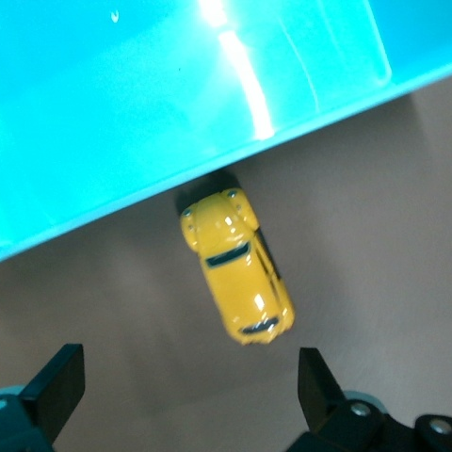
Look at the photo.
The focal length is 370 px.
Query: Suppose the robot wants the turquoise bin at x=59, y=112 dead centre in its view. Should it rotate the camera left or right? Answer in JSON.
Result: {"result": "left"}
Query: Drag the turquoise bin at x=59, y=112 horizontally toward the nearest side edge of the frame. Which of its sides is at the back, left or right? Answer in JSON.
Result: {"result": "right"}
